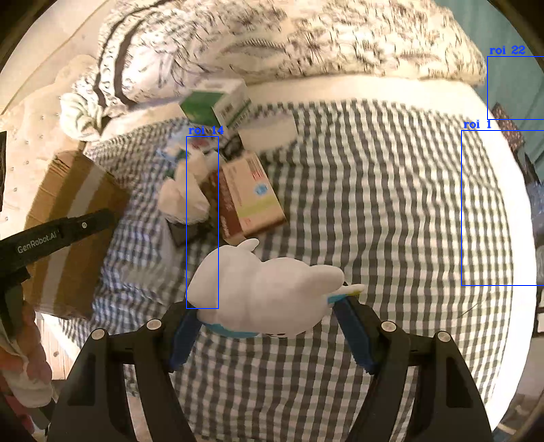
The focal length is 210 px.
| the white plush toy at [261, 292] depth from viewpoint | 0.087 m |
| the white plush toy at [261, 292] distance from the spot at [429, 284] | 0.218 m |
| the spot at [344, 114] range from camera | 0.291 m |
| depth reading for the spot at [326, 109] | 0.303 m |
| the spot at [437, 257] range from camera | 0.194 m |
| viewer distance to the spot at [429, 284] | 0.187 m |
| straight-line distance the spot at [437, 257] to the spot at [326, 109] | 0.281 m |
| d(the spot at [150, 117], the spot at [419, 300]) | 0.670 m |
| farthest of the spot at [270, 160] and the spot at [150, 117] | the spot at [150, 117] |
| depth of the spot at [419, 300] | 0.185 m |
